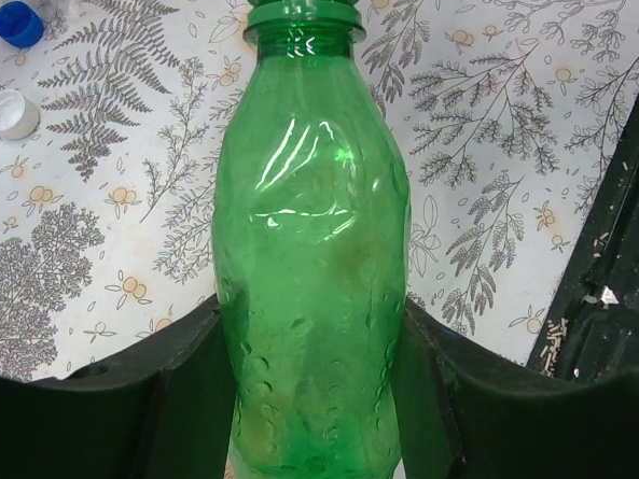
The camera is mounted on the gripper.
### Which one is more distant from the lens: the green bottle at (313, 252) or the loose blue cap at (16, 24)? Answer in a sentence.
The more distant is the loose blue cap.

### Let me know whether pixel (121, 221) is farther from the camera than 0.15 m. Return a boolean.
True

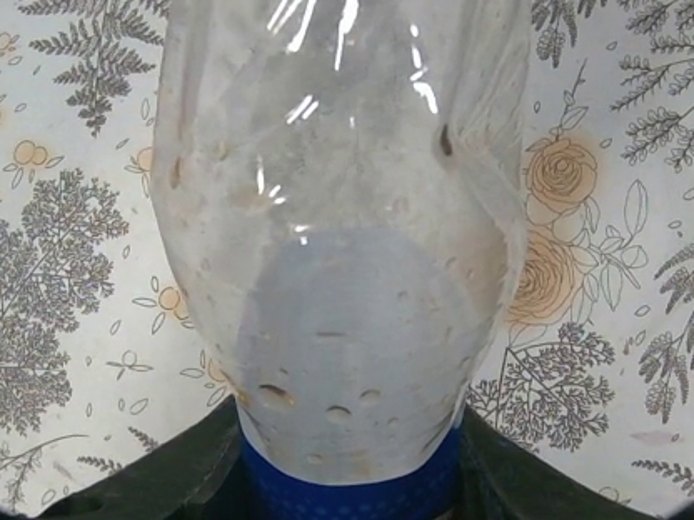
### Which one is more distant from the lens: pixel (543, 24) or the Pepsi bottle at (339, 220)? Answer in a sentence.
The more distant is pixel (543, 24).

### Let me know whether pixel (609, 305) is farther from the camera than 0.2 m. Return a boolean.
True

